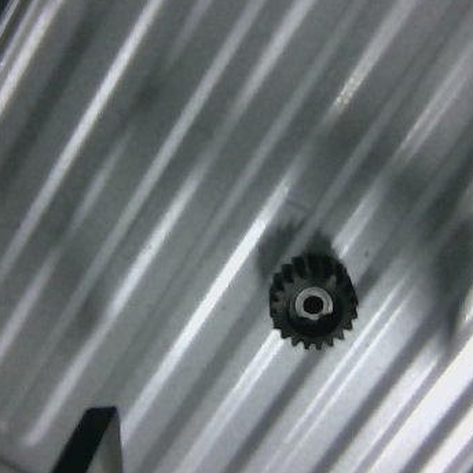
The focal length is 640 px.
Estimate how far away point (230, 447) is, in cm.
17.2
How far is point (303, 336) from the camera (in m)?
0.151
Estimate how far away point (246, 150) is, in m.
0.155
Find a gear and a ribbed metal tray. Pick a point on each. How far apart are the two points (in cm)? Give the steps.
Gear: pixel (312, 299), depth ≈ 15.3 cm
Ribbed metal tray: pixel (164, 77), depth ≈ 15.3 cm
Offset across the image ≈ 6.4 cm
Depth offset = 15.3 − 15.3 = 0.0 cm
Straight-line distance = √(offset across the image² + depth offset²) = √(6.4² + 0.0²) = 6.4 cm
